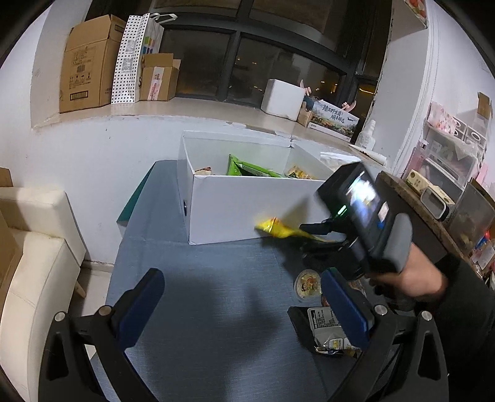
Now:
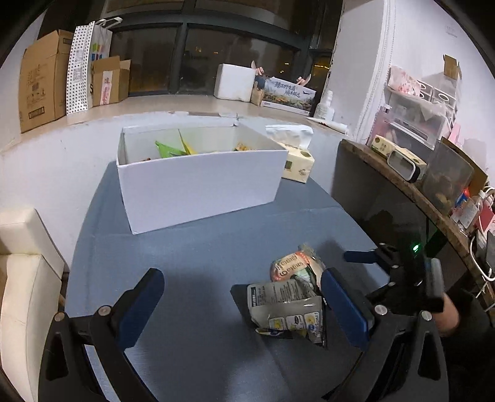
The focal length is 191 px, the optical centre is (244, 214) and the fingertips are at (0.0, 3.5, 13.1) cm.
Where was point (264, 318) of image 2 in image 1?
[325, 338]
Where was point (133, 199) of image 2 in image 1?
[201, 210]
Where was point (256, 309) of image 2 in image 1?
[318, 331]
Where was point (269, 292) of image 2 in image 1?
[327, 316]
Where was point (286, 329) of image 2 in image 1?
[341, 349]
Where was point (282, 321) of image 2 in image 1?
[340, 341]
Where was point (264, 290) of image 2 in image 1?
[322, 313]
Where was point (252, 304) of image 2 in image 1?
[314, 326]
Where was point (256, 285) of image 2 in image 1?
[315, 309]
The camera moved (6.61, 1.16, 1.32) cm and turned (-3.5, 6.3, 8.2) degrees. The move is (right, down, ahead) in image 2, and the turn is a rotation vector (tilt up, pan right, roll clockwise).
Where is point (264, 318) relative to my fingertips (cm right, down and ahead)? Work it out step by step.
Match in image 1: (325, 338)
Lens distortion: too large to triangulate
Depth by eye ≈ 17.1 cm
Right of the camera ≈ 2.1 cm
Down from the camera ≈ 10.5 cm
Offset = (right, down, depth) - fingertips = (2.1, 10.5, 17.1) - (0.0, 3.5, 13.1) = (2.1, 7.0, 4.0) cm
Is that point where the fingertips would close? no
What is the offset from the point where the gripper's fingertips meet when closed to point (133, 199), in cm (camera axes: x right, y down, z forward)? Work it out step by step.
Match in image 1: (201, 210)
Lens distortion: too large to triangulate
Depth by eye ≈ 22.6 cm
Right of the camera ≈ -15.0 cm
Down from the camera ≈ -2.0 cm
Offset = (right, down, depth) - fingertips = (-15.0, -2.0, 22.6) - (0.0, 3.5, 13.1) = (-15.0, -5.5, 9.5) cm
Is that point where the fingertips would close? no
